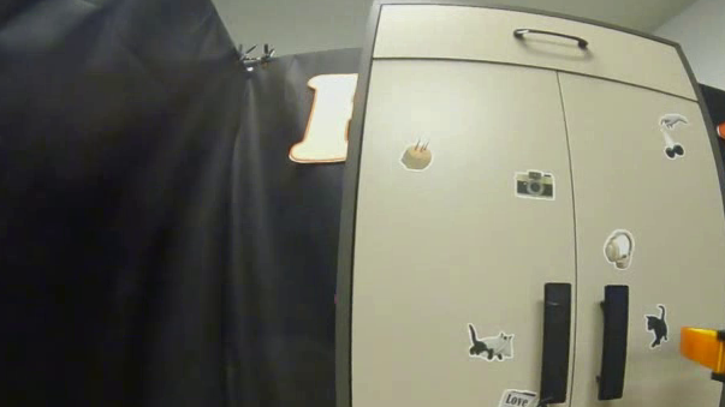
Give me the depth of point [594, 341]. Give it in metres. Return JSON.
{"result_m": 0.353}
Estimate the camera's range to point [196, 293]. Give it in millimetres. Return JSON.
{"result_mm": 806}
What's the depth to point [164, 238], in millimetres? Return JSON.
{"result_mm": 735}
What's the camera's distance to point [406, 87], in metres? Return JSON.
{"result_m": 0.490}
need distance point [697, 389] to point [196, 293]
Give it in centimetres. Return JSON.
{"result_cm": 97.0}
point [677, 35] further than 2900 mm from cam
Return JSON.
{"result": false}
